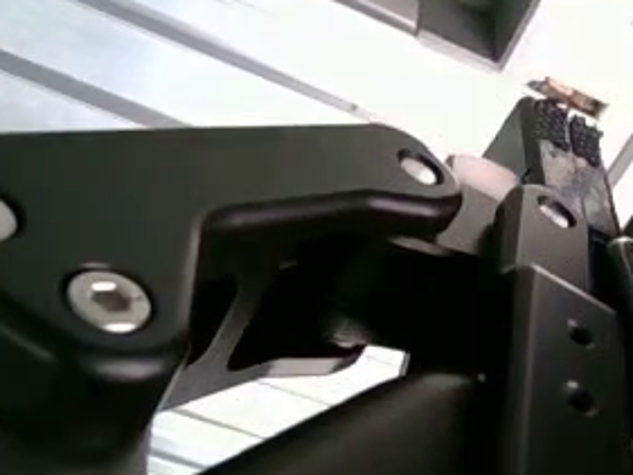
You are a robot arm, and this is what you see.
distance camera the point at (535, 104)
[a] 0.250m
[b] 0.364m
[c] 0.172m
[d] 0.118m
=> [c]
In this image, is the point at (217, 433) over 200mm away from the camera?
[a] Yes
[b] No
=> [a]
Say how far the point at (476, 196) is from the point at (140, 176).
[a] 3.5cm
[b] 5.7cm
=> [b]
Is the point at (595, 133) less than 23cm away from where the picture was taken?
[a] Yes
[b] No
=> [a]
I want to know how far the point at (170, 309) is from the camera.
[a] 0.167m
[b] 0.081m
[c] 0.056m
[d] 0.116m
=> [b]
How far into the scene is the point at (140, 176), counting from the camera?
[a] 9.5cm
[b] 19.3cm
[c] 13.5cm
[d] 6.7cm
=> [a]
